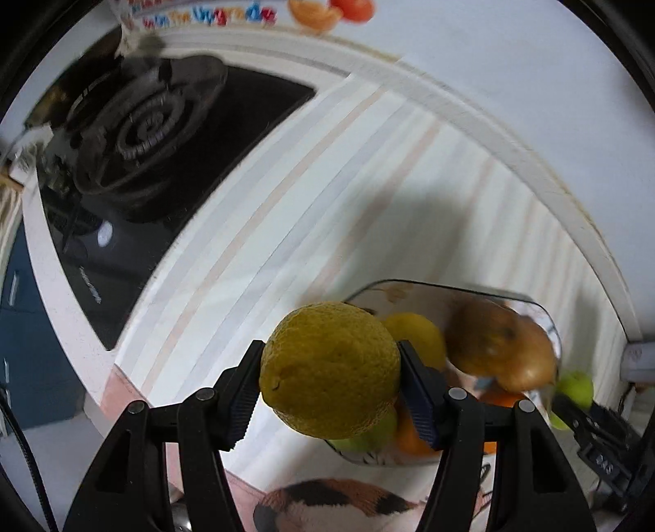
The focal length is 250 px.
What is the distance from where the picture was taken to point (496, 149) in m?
0.23

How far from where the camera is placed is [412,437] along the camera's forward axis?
0.15 meters

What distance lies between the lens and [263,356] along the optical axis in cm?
9.4

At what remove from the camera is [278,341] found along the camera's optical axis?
9.2 cm

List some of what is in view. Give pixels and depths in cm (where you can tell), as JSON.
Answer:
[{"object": "yellow lemon", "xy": [329, 368], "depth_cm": 8.1}, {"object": "black gas hob", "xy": [135, 135], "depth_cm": 22.2}, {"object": "glass plate", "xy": [409, 288]}]

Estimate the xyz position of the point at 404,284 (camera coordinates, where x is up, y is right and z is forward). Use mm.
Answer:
(-5, 59, 192)

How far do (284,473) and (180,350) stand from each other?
157 mm

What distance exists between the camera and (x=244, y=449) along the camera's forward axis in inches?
7.49

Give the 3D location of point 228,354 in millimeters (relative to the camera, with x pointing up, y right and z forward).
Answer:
(-68, -91, 206)

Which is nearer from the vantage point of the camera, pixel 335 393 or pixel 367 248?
pixel 335 393

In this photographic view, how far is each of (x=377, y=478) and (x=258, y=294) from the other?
0.22 metres

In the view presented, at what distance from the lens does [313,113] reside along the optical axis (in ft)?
0.82

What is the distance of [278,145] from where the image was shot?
0.24 metres

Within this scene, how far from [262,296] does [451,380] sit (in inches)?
7.41

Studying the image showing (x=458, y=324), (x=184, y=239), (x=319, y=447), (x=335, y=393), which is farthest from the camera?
(x=184, y=239)

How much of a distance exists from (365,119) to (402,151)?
0.195 ft

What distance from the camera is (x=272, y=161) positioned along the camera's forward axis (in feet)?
0.78

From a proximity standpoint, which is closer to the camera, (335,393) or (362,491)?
(335,393)
